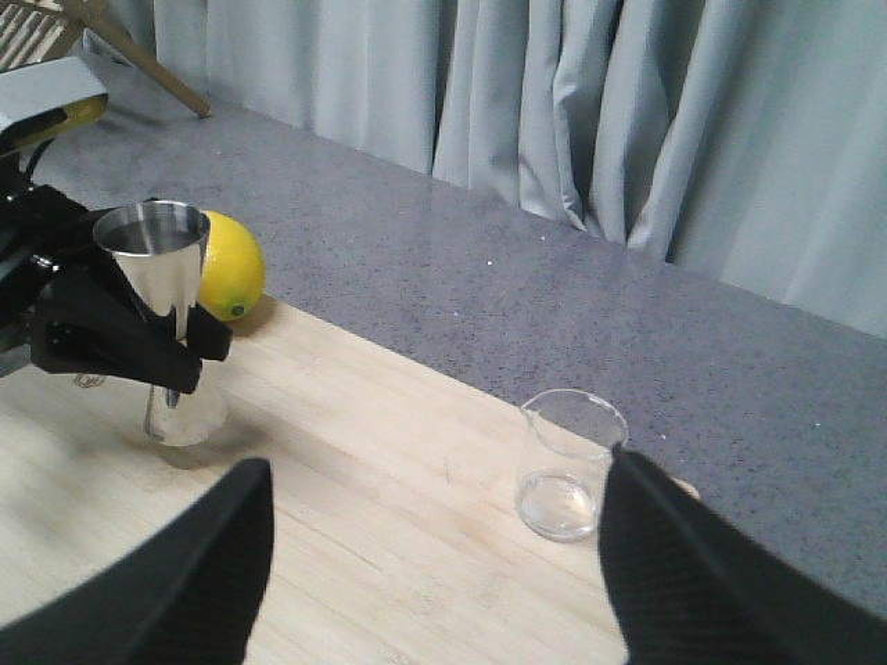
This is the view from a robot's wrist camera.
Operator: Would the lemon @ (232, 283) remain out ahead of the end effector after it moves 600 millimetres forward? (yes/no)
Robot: no
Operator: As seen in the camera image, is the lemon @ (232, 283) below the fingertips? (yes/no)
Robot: No.
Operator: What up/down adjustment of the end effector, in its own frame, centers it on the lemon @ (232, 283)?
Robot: The gripper should go 62 millimetres down.
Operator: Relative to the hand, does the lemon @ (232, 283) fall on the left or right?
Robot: Hmm, left.
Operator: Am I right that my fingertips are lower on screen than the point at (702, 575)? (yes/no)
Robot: No.
